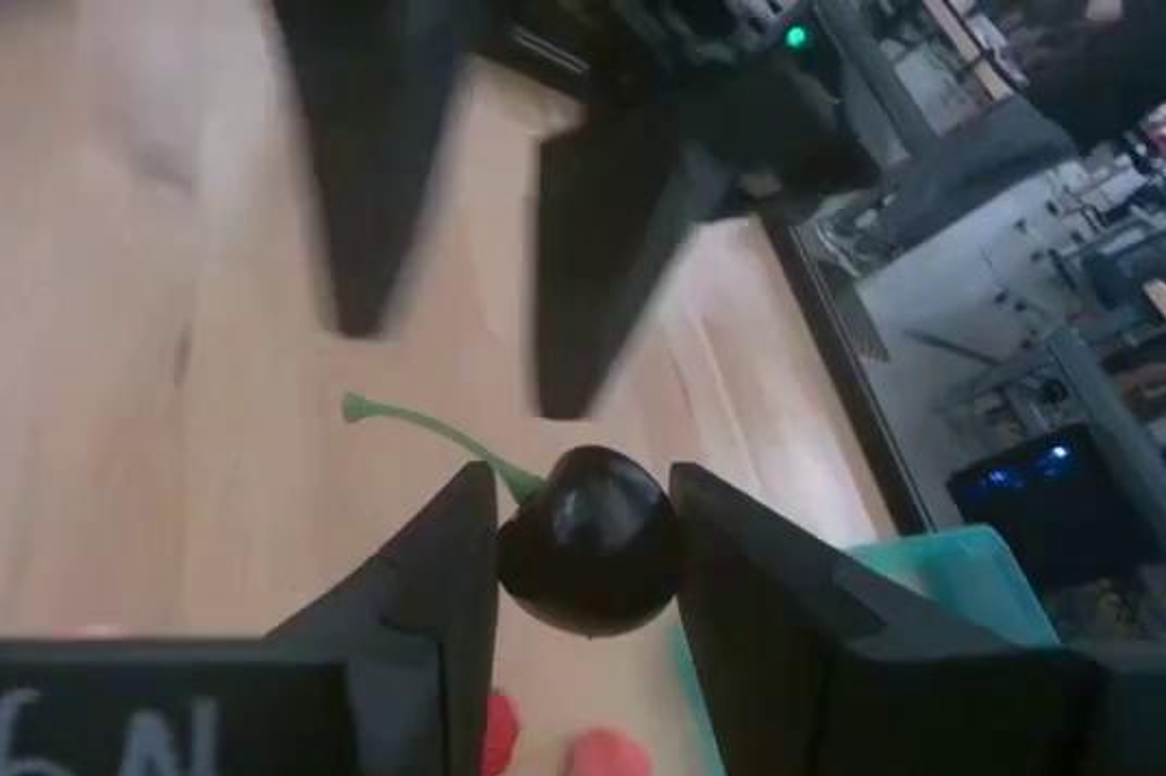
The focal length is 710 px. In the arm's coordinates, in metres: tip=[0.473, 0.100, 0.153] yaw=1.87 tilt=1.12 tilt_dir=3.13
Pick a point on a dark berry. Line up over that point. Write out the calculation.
Dark berry: pixel (594, 540)
Where the gripper would land: (573, 509)
Offset right in the picture: about -0.004 m
Offset up in the picture: about -0.011 m
Picture right, in the arm's axes = (cos(yaw), sin(yaw)) = (cos(1.87), sin(1.87)) = (-0.295, 0.956)
Picture up, in the arm's axes = (-sin(yaw), cos(yaw)) = (-0.956, -0.295)
Move = offset right * picture right + offset up * picture up = -0.004 * (-0.295, 0.956) + (-0.011) * (-0.956, -0.295) = (0.012, -0.001) m
Target = tip + move = (0.473, 0.100) + (0.012, -0.001) = (0.485, 0.099) m
Distance to move = sqrt(0.012^2 + (-0.001)^2) = 0.012 m
Lined up to begin with (within 0.02 m)? 0.012 < 0.02, so yes
